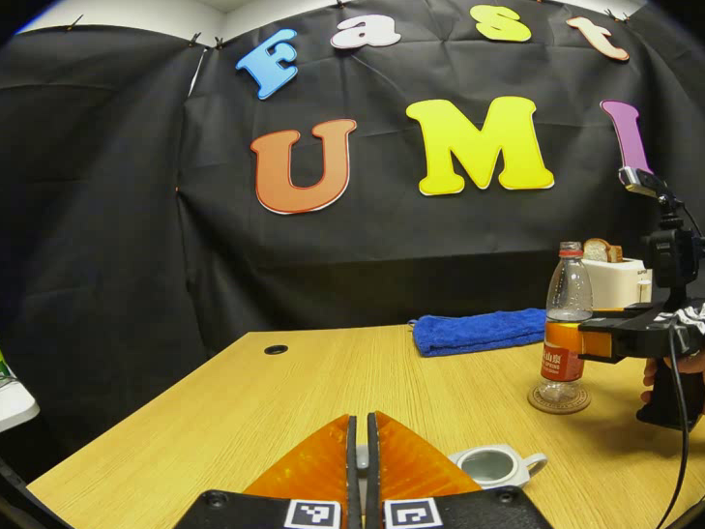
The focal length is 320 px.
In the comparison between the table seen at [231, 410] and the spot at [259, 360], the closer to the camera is the table seen at [231, 410].
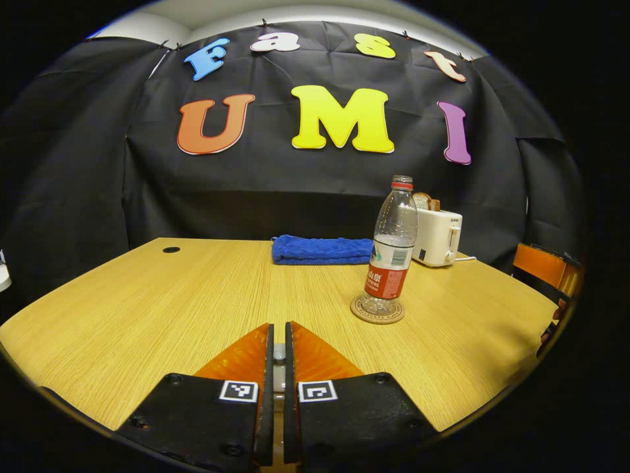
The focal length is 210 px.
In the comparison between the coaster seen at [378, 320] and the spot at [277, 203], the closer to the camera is the coaster seen at [378, 320].
